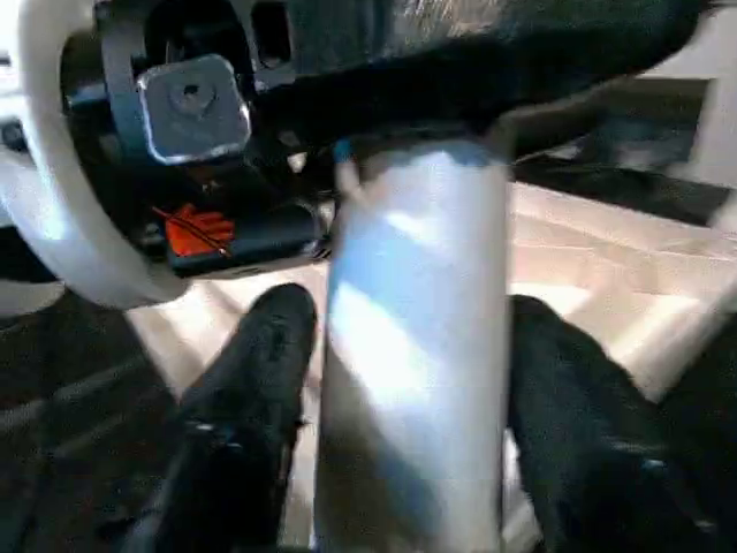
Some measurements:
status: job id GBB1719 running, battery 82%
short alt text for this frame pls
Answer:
Wrist camera view of a robot gripper with a pale cylinder between its fingers.
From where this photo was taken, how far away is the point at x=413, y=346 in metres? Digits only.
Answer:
0.085
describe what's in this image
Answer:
A blurry close-up shows a pale cylinder between two dark gripper fingers, with black hardware and a white ring-shaped part above and to the left, and a pale beige surface behind.
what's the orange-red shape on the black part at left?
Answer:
It's a hand-shaped marking with a dark line across it, like a warning label.
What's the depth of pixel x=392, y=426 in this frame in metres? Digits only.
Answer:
0.085
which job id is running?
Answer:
GBB1719
